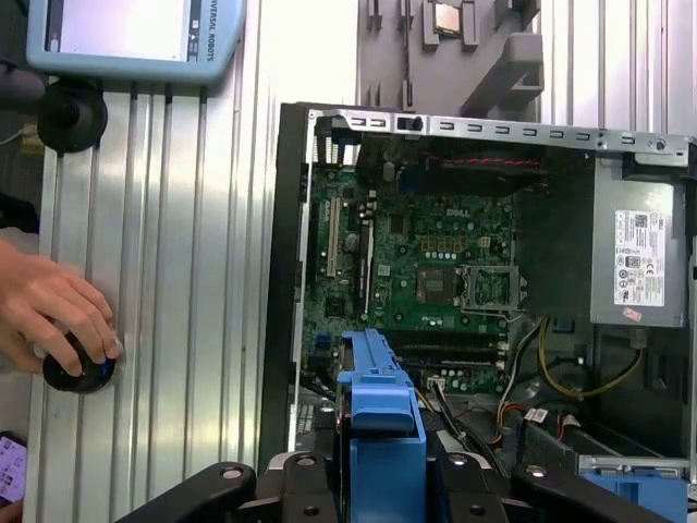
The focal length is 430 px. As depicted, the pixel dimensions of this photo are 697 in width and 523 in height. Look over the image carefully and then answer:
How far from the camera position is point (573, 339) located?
0.497 m

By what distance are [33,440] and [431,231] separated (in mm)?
502

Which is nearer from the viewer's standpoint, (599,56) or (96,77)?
(96,77)

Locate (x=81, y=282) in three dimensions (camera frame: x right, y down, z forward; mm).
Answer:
(-279, 17, 452)

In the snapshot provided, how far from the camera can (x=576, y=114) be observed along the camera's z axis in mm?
523

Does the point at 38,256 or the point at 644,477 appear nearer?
the point at 644,477

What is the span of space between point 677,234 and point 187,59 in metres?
0.506

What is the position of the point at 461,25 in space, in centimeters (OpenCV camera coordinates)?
(13.6, -28.4, 50.5)

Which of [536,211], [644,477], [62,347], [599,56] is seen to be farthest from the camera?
[599,56]

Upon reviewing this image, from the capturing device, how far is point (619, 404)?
17.15 inches

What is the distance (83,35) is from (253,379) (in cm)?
42.4

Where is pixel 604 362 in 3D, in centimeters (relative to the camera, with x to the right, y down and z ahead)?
(28.7, 10.6, 47.5)

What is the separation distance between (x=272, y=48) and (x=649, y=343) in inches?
19.98

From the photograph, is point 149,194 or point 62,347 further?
point 149,194

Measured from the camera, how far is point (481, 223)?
48.9 centimetres

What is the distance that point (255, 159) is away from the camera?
0.503 meters

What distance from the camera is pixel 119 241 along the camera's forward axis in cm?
49.1

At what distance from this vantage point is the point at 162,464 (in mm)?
482

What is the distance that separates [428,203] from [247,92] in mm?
248

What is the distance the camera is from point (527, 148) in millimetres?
342

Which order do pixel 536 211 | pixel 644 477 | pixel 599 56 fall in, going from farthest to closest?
pixel 599 56
pixel 536 211
pixel 644 477

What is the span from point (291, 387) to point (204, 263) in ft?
0.756

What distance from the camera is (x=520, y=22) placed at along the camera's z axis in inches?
20.24
